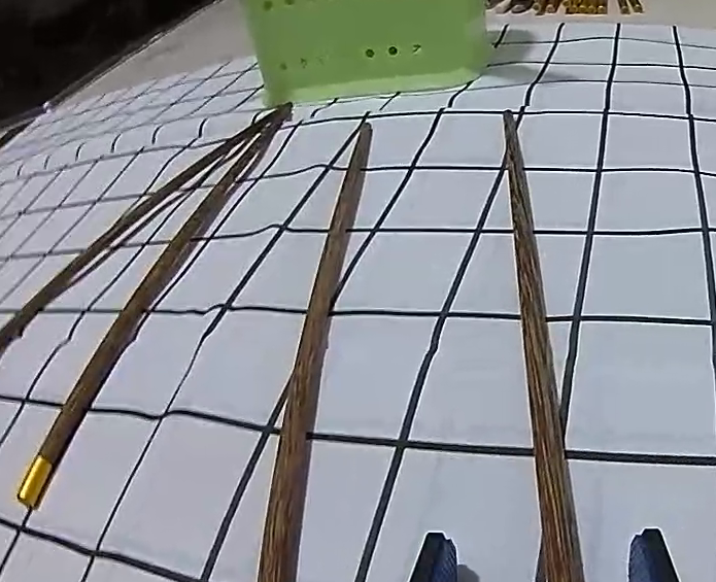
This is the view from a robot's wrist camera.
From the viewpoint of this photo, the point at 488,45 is 36.2cm away.
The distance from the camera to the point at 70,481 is 17.9cm.
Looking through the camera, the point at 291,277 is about 22.5cm away.
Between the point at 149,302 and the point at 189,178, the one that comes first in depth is the point at 149,302.
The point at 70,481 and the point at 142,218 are 15.9cm apart.
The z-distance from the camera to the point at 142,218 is 30.8cm.
